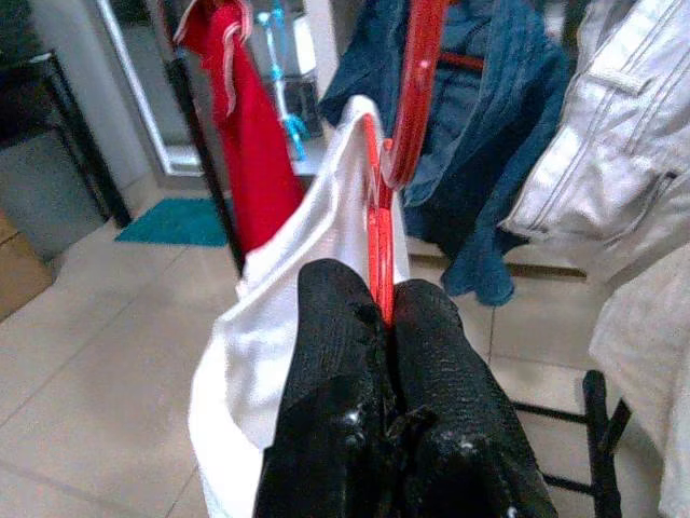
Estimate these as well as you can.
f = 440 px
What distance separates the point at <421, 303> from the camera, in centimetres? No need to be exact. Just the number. 8
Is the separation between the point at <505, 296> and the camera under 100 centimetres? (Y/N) Y
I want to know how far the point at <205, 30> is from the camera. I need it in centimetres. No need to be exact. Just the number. 58
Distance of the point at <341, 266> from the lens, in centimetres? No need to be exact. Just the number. 9
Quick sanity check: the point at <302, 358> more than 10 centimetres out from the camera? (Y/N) N
